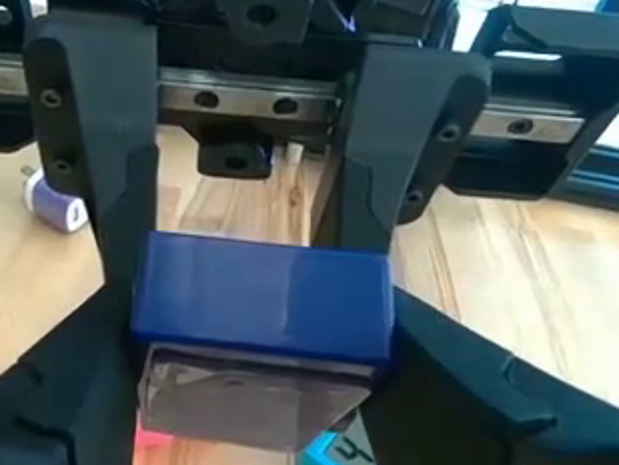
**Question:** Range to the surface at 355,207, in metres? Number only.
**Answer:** 0.138

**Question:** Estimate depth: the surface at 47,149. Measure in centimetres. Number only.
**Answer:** 15.2

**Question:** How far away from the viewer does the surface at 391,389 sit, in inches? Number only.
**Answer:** 3.6

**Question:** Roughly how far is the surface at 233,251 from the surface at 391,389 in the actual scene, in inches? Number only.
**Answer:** 1.1

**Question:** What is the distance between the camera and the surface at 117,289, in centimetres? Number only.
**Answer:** 9.6

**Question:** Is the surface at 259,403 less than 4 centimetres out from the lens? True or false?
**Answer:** false

